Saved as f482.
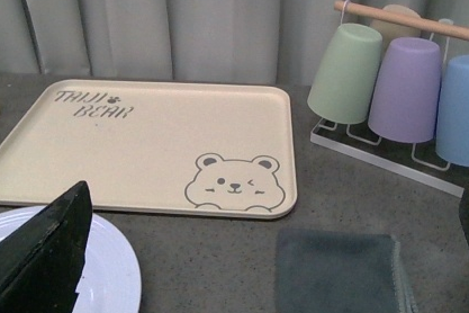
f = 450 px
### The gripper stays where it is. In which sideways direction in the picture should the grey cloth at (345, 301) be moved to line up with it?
left

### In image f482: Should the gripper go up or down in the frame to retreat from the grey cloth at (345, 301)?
up

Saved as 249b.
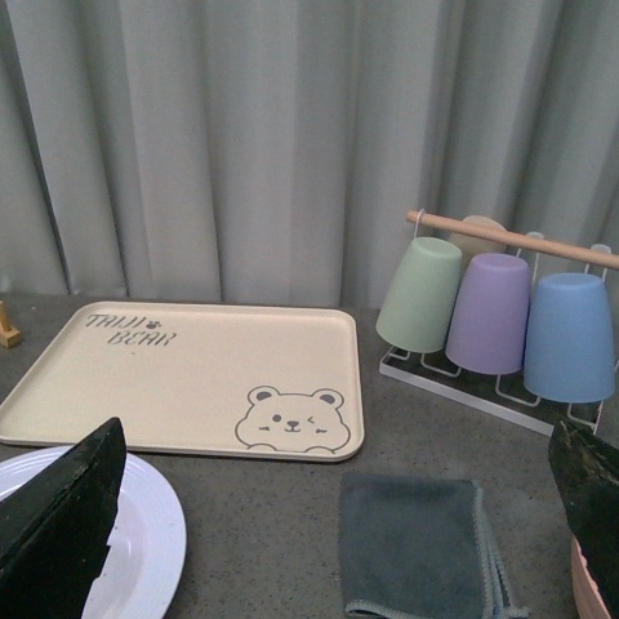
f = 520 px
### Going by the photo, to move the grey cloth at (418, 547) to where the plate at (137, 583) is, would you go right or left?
left

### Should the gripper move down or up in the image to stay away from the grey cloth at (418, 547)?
up

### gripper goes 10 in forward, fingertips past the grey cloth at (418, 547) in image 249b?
Yep

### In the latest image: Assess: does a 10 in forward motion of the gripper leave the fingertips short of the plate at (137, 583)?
Nope

